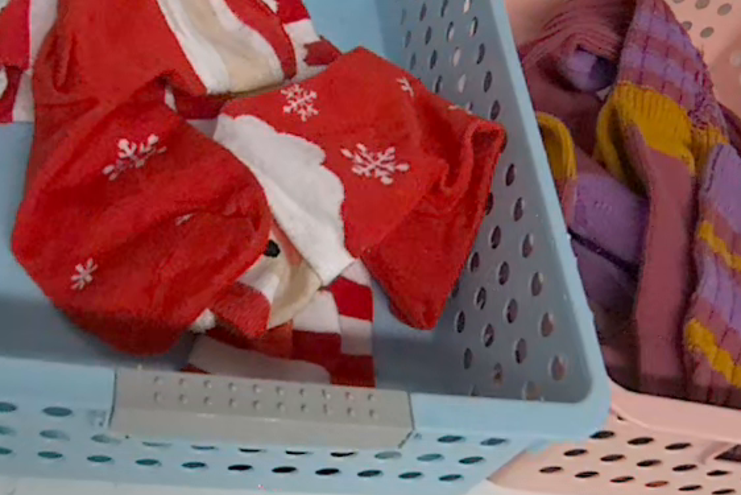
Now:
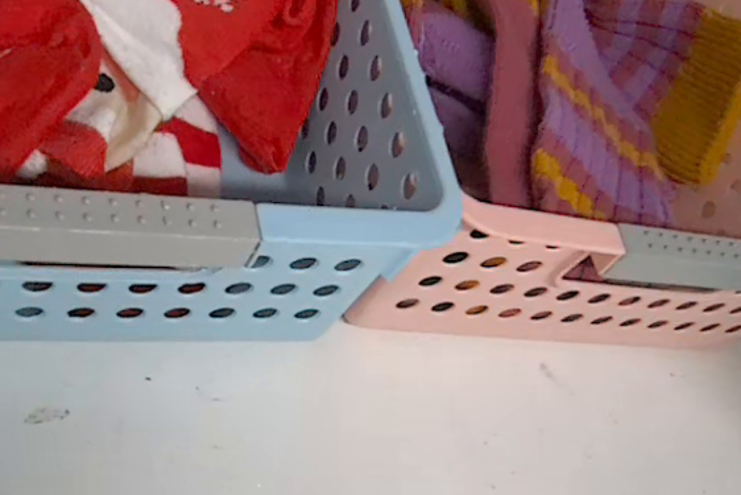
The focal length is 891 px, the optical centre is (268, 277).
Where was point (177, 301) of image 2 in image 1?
[328, 463]
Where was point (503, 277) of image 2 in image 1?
[650, 454]
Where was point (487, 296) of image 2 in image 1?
[633, 468]
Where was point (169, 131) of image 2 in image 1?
[328, 291]
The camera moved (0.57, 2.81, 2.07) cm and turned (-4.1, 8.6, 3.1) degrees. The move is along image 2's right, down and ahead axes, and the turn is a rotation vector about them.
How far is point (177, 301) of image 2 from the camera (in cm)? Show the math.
Match in image 1: (328, 463)
Lens distortion: small, but non-square pixels can throw off triangulation
Depth ≈ 26.2 cm
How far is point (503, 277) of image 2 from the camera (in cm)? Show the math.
Match in image 1: (650, 454)
Lens distortion: small, but non-square pixels can throw off triangulation
Depth ≈ 30.3 cm
